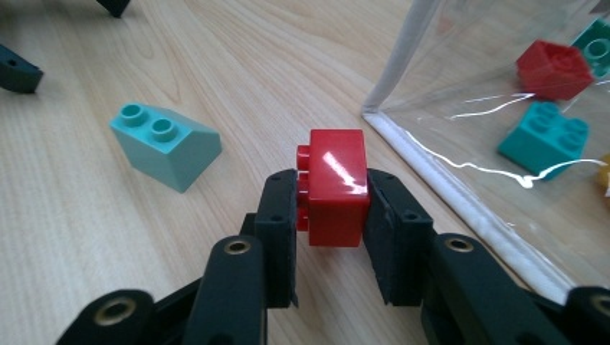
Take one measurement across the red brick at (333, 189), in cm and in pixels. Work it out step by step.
Real size ≈ 3.6 cm
Endpoints: (333, 130), (333, 245)
Size in the image = 245 - 130 = 115 px
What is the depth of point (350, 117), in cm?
18.7
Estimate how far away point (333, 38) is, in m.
0.24
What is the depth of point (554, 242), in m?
0.15
